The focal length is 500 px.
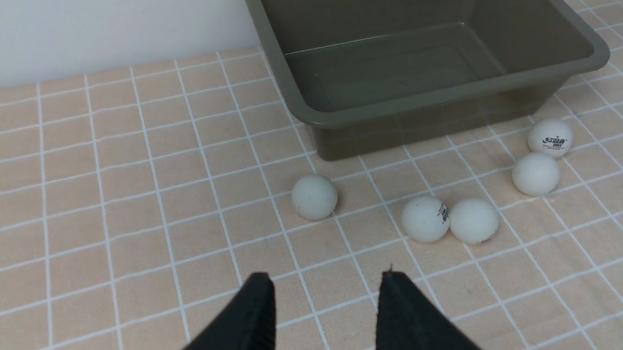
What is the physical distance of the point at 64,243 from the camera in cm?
41.9

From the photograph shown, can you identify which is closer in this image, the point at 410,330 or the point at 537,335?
the point at 410,330

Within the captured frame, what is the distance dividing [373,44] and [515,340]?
36.3 cm

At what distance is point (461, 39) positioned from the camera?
603 millimetres

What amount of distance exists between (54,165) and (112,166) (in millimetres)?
53

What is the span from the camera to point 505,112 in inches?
19.52

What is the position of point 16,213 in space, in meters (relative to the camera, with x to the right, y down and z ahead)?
(-0.254, 0.033, 0.435)

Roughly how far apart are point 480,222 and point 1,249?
1.287 ft

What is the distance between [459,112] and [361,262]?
16.9 cm

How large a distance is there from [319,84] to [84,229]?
276 millimetres

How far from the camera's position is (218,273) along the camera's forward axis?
40.6cm

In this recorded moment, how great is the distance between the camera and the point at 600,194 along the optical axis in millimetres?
468

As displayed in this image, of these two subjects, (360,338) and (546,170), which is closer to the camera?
(360,338)

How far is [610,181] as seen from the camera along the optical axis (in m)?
0.48

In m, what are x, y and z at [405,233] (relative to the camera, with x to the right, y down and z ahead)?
(0.083, 0.051, 0.435)

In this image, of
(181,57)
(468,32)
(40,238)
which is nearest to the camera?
(40,238)

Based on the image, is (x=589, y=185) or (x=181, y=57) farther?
(x=181, y=57)

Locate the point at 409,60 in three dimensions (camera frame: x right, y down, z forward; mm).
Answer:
(113, -132, 576)

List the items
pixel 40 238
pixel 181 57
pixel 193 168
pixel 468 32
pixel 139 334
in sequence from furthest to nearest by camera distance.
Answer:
pixel 468 32, pixel 181 57, pixel 193 168, pixel 40 238, pixel 139 334

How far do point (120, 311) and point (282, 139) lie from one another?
0.22 m

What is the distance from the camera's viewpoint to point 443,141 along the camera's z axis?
1.652 feet

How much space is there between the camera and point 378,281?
406 mm

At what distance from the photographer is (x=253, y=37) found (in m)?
0.59
